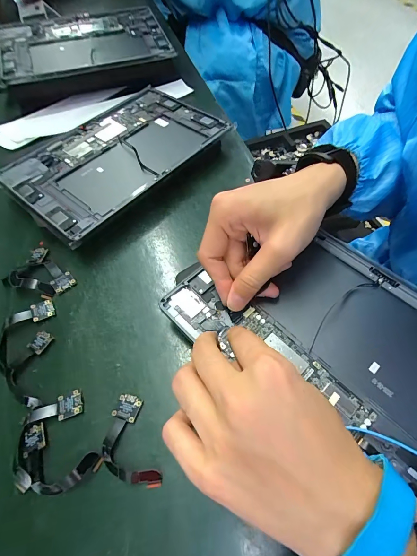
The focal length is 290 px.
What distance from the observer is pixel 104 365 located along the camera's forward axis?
0.861ft

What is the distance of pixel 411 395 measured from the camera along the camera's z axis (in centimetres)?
20.3

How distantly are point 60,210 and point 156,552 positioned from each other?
0.32 m

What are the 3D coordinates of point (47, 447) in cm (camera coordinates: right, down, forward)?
(-12.3, 13.2, 23.0)

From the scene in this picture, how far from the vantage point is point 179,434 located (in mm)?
166

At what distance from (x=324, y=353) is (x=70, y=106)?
1.693 feet

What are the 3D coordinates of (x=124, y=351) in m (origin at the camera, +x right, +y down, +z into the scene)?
(-0.075, 0.068, 0.268)

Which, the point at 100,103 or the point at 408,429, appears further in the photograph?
the point at 100,103

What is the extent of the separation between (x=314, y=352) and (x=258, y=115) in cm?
75.6

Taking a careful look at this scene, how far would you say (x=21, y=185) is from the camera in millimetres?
356

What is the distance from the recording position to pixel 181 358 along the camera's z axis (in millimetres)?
259

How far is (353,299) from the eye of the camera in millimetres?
251

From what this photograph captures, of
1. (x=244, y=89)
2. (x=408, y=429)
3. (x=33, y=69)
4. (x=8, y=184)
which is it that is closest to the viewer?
(x=408, y=429)

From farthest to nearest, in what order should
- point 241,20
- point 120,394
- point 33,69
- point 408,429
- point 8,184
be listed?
point 241,20 → point 33,69 → point 8,184 → point 120,394 → point 408,429

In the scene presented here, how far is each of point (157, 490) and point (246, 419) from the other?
0.13m

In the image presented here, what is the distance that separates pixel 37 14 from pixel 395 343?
0.99m

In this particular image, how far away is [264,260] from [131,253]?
0.17 m

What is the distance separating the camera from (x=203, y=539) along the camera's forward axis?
192 millimetres

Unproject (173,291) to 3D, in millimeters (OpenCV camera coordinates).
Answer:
(-30, 13, 263)

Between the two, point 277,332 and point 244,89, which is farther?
point 244,89

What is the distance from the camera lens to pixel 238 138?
1.332 feet

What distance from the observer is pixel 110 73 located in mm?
464

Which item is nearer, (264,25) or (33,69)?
(33,69)
